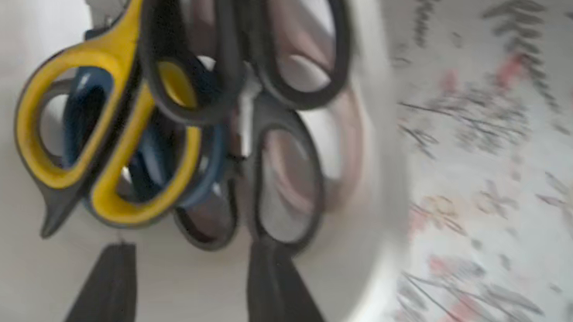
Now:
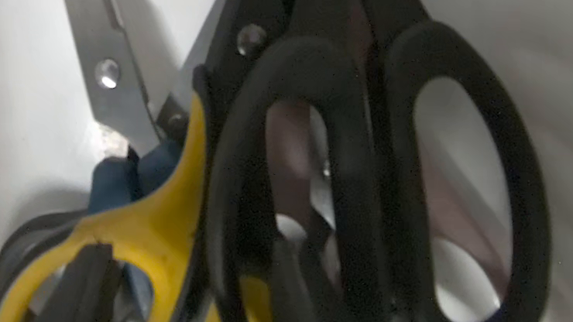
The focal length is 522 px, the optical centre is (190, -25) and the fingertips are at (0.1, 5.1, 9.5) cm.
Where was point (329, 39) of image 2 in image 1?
out of view
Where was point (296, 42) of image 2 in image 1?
out of view
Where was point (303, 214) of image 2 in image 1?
[212, 50]
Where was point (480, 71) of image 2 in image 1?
out of view
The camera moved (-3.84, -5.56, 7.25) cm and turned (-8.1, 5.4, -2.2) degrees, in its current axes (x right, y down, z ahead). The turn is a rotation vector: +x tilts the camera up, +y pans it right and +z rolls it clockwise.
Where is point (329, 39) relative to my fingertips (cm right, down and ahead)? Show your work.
Match in image 1: out of view, so can't triangulate
Depth by eye ≈ 10.8 cm
Right of the camera = (x - centre x) × depth / focal length = (329 - 190) × 10.8 / 522 = 2.9 cm
Down from the camera = (y - centre y) × depth / focal length = (39 - (-25)) × 10.8 / 522 = 1.3 cm
From the fingertips = (right, down, depth) - fingertips = (2.9, 1.3, 10.8) - (0.1, 5.1, 9.5) = (2.8, -3.8, 1.3) cm
Is that point where the fingertips would close? no
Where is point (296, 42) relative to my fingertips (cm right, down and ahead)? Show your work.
Match in image 1: out of view, so can't triangulate
Depth by eye ≈ 10.3 cm
Right of the camera = (x - centre x) × depth / focal length = (296 - 190) × 10.3 / 522 = 2.1 cm
Down from the camera = (y - centre y) × depth / focal length = (42 - (-25)) × 10.3 / 522 = 1.3 cm
From the fingertips = (right, down, depth) - fingertips = (2.1, 1.3, 10.3) - (0.1, 5.1, 9.5) = (2.0, -3.8, 0.8) cm
Is that point where the fingertips would close? no
